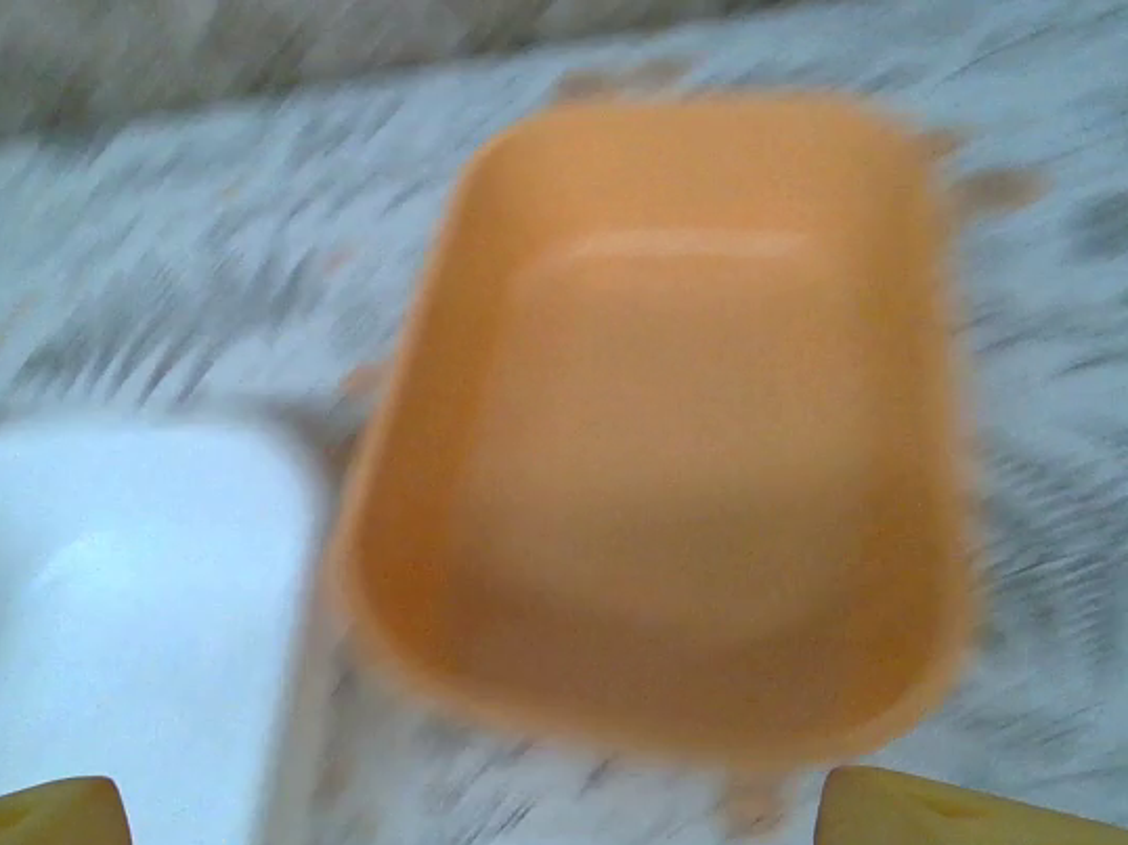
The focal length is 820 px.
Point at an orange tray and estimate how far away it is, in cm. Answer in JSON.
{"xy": [655, 508], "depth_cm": 28.7}
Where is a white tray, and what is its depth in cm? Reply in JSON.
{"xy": [76, 598], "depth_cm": 31.6}
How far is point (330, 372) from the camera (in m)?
0.35
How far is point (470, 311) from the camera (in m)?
0.30
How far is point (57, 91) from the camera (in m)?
0.50
